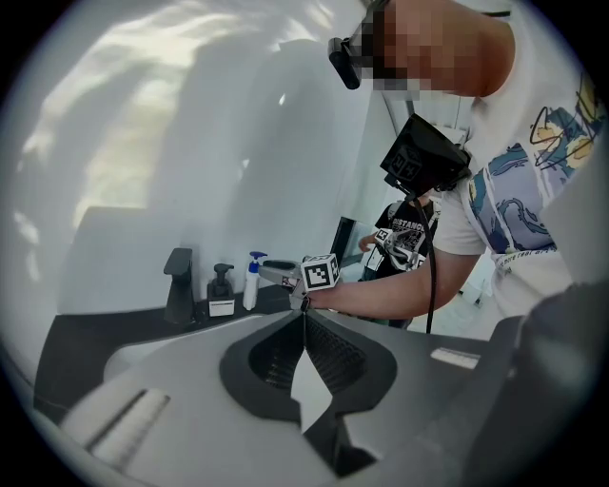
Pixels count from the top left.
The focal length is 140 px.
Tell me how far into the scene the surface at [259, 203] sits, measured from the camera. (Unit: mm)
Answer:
412 millimeters
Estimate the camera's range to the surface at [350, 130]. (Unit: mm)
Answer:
592 millimeters
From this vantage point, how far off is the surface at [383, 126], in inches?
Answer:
50.7 inches
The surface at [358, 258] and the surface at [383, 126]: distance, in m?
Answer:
1.727 meters
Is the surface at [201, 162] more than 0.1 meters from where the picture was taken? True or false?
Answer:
True
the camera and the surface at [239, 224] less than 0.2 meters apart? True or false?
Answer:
False
